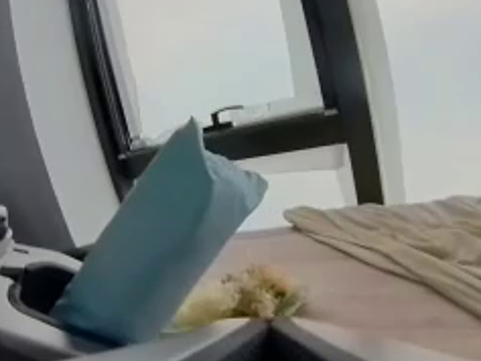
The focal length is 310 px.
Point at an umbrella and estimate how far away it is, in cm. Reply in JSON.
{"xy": [159, 242], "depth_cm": 14.6}
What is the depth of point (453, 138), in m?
0.81
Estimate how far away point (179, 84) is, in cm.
105.5
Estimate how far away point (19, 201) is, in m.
1.00
